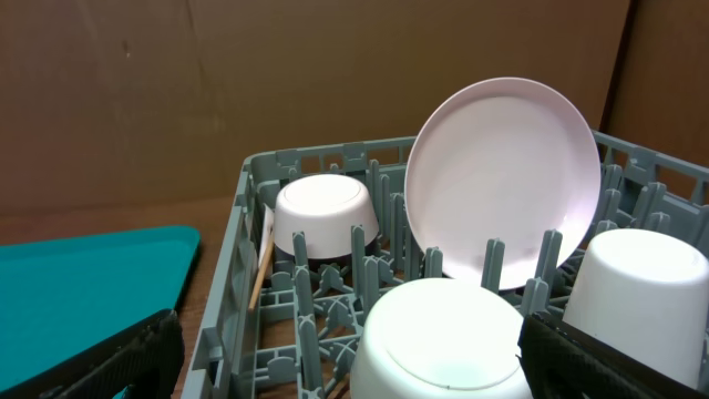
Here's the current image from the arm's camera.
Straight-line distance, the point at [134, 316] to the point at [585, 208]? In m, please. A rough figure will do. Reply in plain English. Straight-line distance, the point at [134, 316] to the point at [585, 208]: 0.45 meters.
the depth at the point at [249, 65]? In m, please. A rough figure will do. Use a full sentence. Relative to the camera, the point at [249, 65] sits at a depth of 0.53 meters.
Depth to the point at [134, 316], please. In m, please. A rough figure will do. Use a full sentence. Relative to the camera, the point at [134, 316] sits at a depth of 0.36 meters.
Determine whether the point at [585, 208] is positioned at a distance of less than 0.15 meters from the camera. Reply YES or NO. NO
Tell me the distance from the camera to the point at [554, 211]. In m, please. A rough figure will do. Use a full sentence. The photo places the point at [554, 211] at a depth of 0.33 meters.
